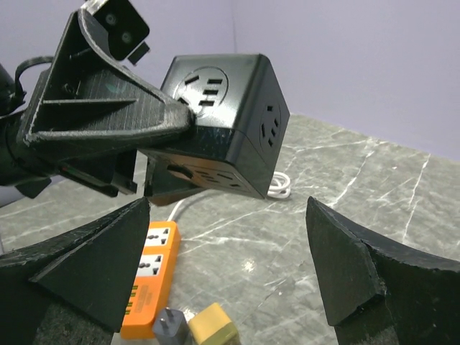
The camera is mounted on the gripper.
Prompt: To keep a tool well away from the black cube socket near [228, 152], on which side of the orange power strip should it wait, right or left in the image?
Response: left

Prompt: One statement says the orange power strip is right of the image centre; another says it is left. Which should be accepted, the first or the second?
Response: the second

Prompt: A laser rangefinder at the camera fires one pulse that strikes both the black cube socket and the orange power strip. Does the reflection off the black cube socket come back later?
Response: no

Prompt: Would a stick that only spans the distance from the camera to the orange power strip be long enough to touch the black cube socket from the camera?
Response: yes

